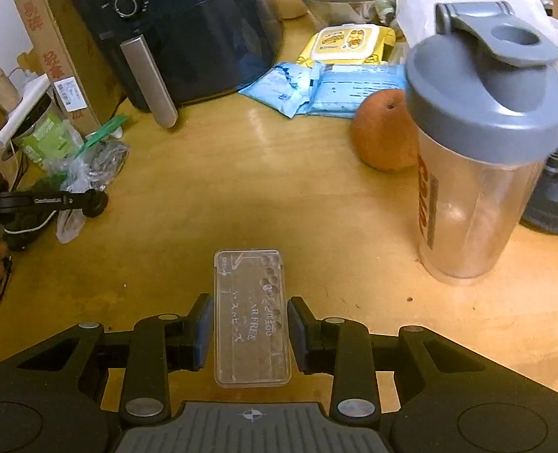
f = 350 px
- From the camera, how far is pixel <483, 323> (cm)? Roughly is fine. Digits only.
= 24
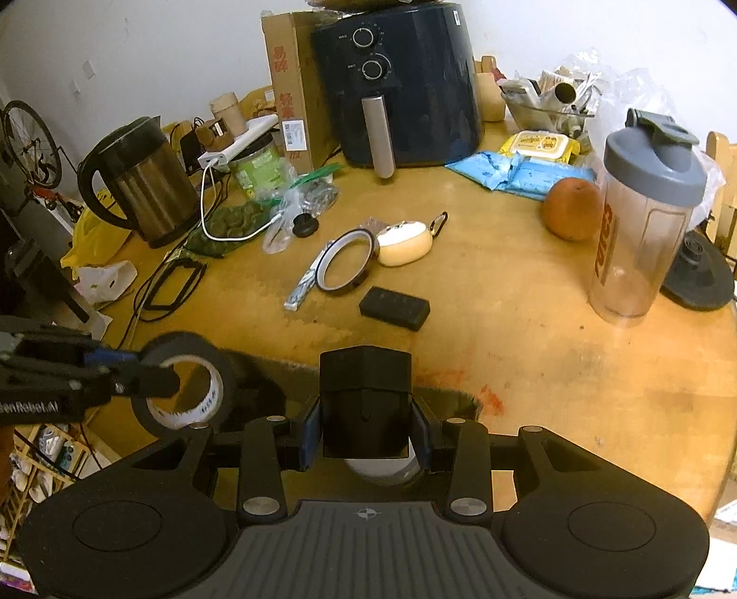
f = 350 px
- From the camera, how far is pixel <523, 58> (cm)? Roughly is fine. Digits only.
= 61
